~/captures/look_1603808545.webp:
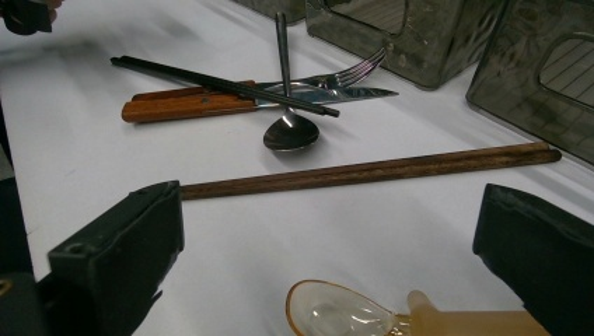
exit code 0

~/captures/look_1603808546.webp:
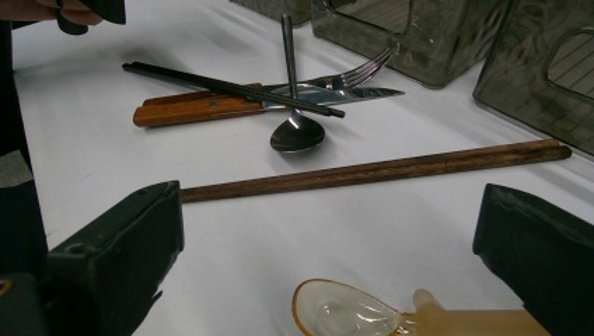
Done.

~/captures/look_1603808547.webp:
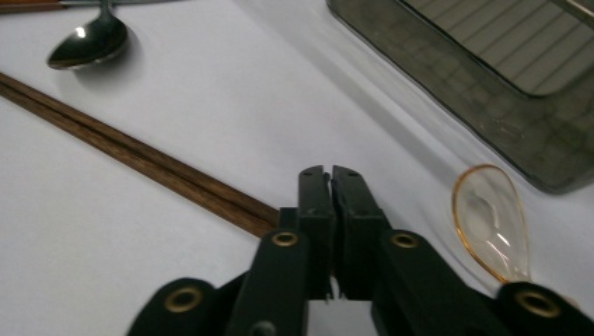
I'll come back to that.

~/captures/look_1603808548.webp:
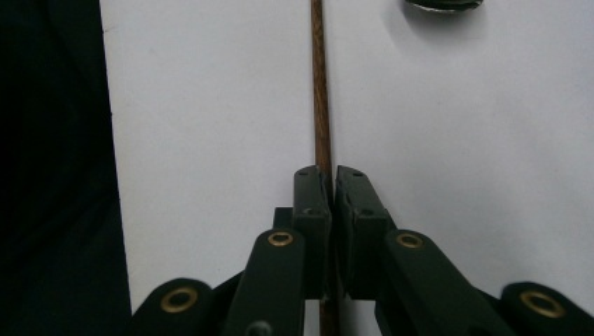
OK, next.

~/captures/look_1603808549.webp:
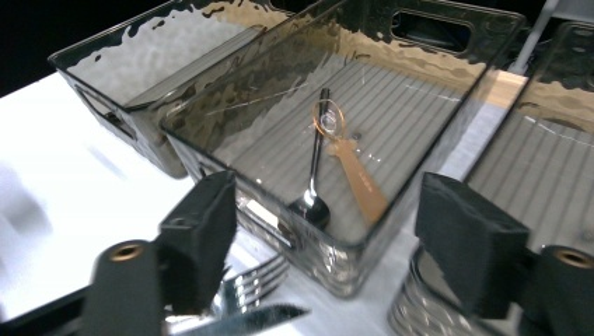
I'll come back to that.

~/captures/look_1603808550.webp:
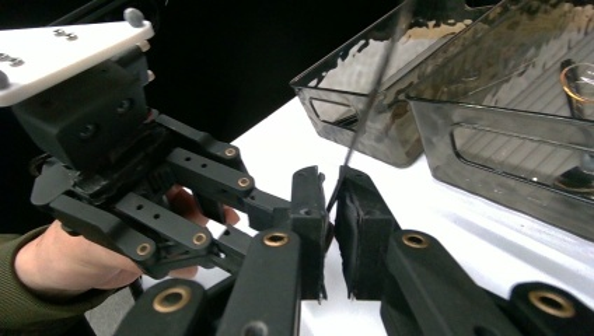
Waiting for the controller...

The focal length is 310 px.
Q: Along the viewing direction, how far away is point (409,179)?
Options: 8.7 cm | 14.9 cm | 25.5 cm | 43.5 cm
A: 25.5 cm
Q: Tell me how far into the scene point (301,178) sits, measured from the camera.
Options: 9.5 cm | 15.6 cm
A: 9.5 cm
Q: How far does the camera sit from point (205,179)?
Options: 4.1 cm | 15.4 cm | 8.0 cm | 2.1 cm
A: 15.4 cm
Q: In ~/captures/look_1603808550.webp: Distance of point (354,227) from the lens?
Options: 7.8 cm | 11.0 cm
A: 7.8 cm
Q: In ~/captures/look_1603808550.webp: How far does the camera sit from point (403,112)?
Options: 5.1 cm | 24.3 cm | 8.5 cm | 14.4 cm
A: 24.3 cm
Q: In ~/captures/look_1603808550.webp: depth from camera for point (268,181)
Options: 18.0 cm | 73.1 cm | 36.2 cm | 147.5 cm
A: 36.2 cm
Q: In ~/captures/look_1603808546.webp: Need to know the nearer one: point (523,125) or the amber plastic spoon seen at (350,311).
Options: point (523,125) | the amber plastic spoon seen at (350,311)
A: the amber plastic spoon seen at (350,311)
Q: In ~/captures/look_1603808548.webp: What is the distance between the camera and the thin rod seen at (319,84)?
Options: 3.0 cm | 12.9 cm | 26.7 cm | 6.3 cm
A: 12.9 cm
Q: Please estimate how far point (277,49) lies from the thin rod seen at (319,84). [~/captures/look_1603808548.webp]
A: 2.8 cm
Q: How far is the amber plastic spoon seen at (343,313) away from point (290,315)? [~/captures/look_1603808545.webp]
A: 2.3 cm
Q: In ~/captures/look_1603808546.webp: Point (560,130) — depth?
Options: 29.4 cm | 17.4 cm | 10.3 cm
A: 17.4 cm
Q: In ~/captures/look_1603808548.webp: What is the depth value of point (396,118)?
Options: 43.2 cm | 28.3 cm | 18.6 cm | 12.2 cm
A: 12.2 cm
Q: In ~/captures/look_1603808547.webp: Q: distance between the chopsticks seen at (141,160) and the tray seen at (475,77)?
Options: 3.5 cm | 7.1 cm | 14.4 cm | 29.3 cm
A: 14.4 cm
